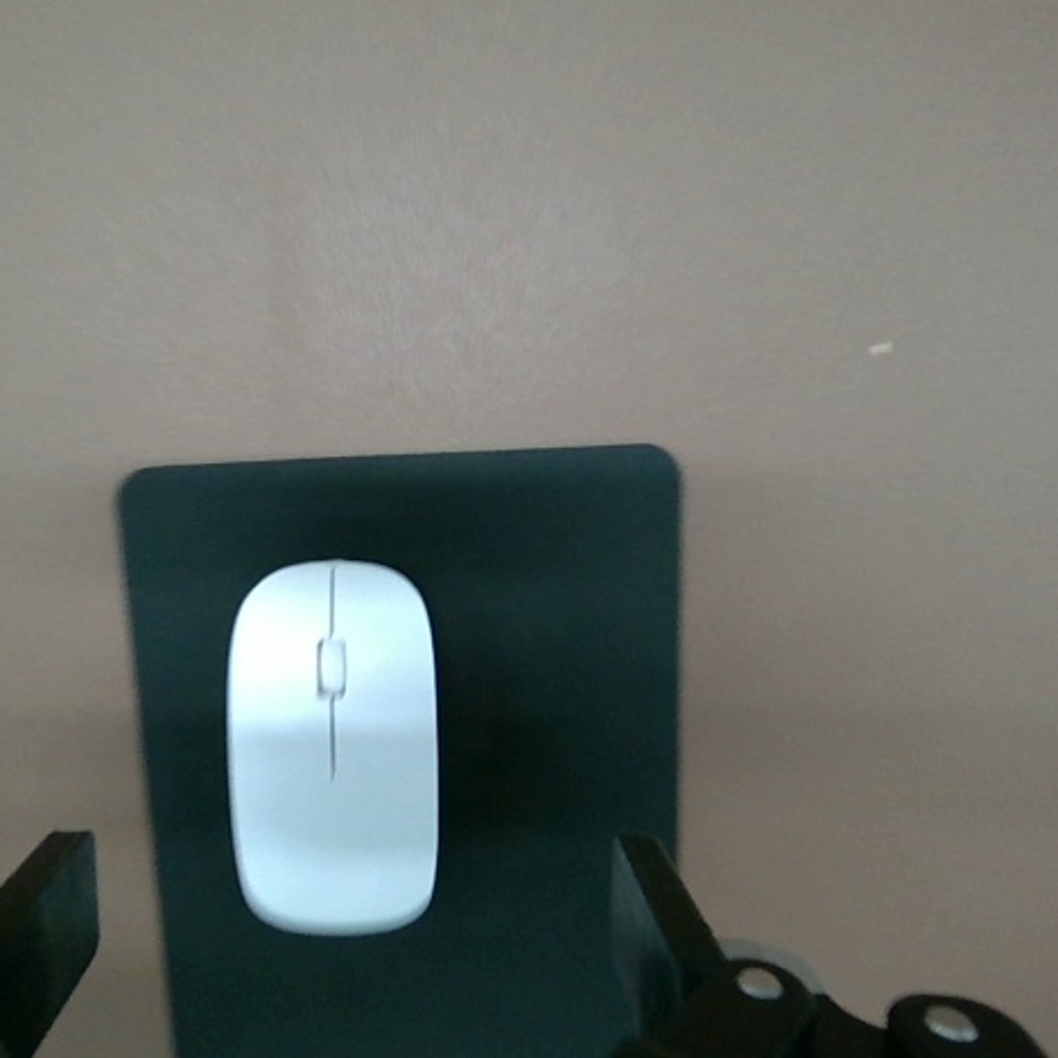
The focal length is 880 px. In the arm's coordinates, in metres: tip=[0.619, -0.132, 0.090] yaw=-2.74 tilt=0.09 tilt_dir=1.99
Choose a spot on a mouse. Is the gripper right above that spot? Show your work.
Mouse: at (331, 645)
Spot straight below the gripper: (373, 697)
Gap right in the picture ≈ -0.012 m
Gap up in the picture ≈ 0.014 m
Picture right, in the arm's axes = (cos(yaw), sin(yaw)) = (cos(-2.74), sin(-2.74)) = (-0.920, -0.391)
Picture up, in the arm's axes = (-sin(yaw), cos(yaw)) = (0.391, -0.920)
Move = gap right × picture right + gap up × picture up = -0.012 × (-0.920, -0.391) + 0.014 × (0.391, -0.920) = (0.017, -0.008) m
New position = tip + move = (0.619, -0.132) + (0.017, -0.008) = (0.636, -0.140) m
Length of the move = √(0.017² + (-0.008)²) = 0.019 m
Lined up (within 0.02 m)? 0.019 < 0.02, so yes
